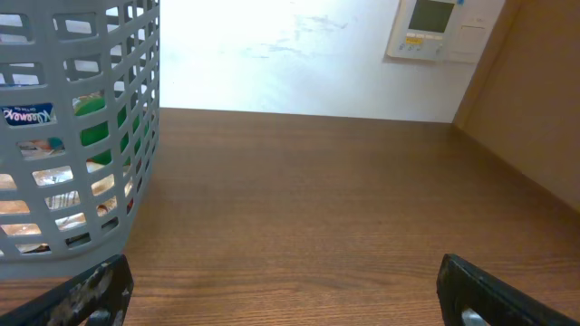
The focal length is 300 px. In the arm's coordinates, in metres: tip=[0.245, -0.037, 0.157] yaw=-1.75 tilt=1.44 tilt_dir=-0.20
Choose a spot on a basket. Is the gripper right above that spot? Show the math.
Basket: pixel (79, 44)
Where the gripper would land: below the picture
Error right in the picture ≈ -0.124 m
Error up in the picture ≈ 0.114 m
Picture right, in the arm's axes = (cos(yaw), sin(yaw)) = (cos(-1.75), sin(-1.75)) = (-0.178, -0.984)
Picture up, in the arm's axes = (-sin(yaw), cos(yaw)) = (0.984, -0.178)
Move = error right × picture right + error up × picture up = -0.124 × (-0.178, -0.984) + 0.114 × (0.984, -0.178) = (0.134, 0.102) m
Goal = tip + move = (0.245, -0.037) + (0.134, 0.102) = (0.379, 0.065) m
Length of the move = √(0.134² + 0.102²) = 0.168 m
Lined up (within 0.02 m)? 0.168 ≥ 0.02, so no
